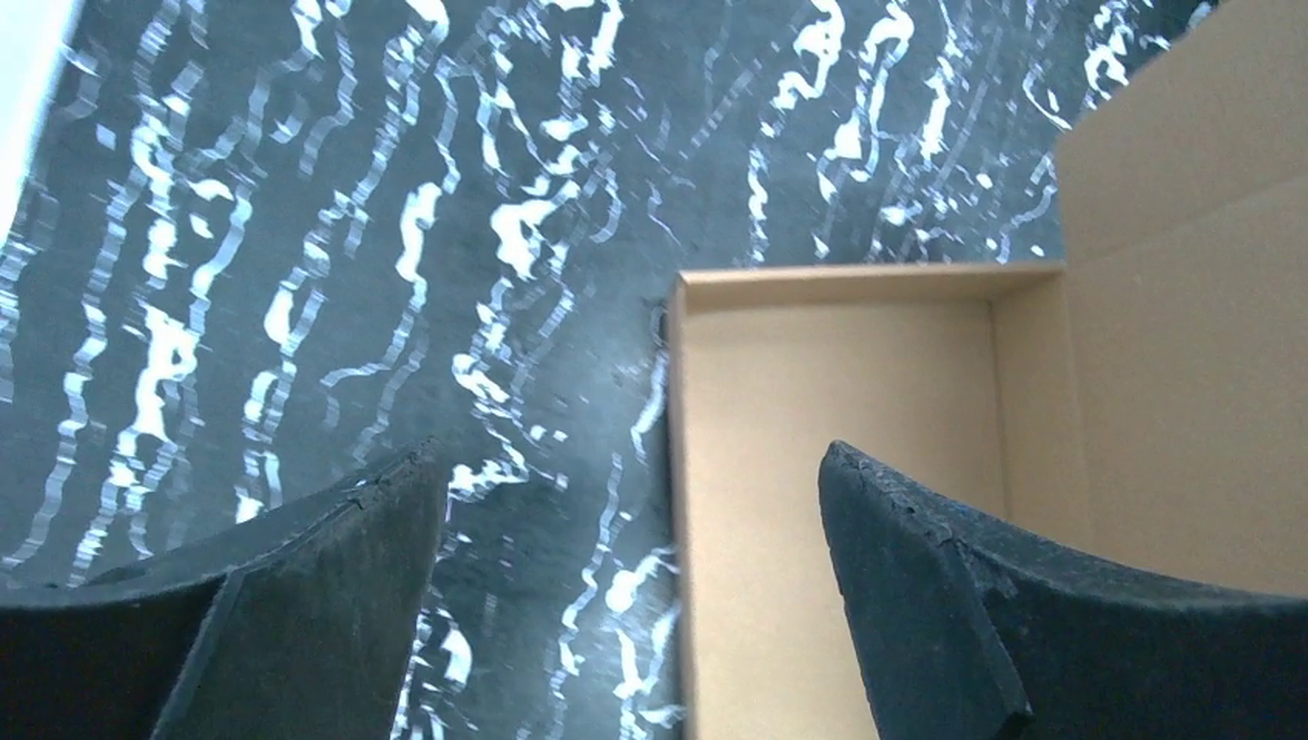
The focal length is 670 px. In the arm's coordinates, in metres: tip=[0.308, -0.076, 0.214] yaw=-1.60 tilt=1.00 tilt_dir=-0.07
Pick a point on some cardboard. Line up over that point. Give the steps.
Cardboard: at (1078, 392)
Spot straight below the gripper: (611, 457)
Offset right in the picture ~ 0.203 m
Offset up in the picture ~ 0.029 m
Picture right, in the arm's axes = (cos(yaw), sin(yaw)) = (cos(-1.60), sin(-1.60)) = (-0.029, -1.000)
Picture up, in the arm's axes = (-sin(yaw), cos(yaw)) = (1.000, -0.029)
Move = offset right * picture right + offset up * picture up = 0.203 * (-0.029, -1.000) + 0.029 * (1.000, -0.029) = (0.023, -0.204) m
Goal = tip + move = (0.308, -0.076) + (0.023, -0.204) = (0.331, -0.280) m
Length of the move = sqrt(0.023**2 + (-0.204)**2) = 0.205 m
Lined up to begin with (within 0.02 m)? 0.205 >= 0.02, so no
